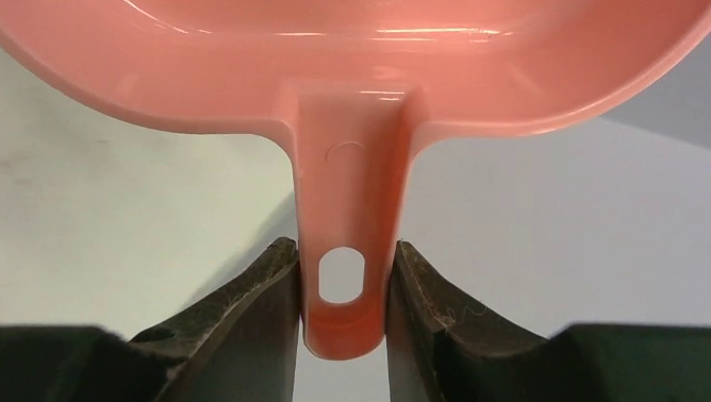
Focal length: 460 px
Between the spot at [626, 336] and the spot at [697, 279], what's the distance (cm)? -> roughly 50.5 cm
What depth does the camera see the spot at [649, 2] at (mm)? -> roughly 92 mm
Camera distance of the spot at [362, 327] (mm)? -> roughly 126 mm
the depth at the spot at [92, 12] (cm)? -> roughly 9.4 cm
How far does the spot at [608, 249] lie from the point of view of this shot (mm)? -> roughly 477 mm
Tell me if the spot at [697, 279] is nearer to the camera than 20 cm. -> nope
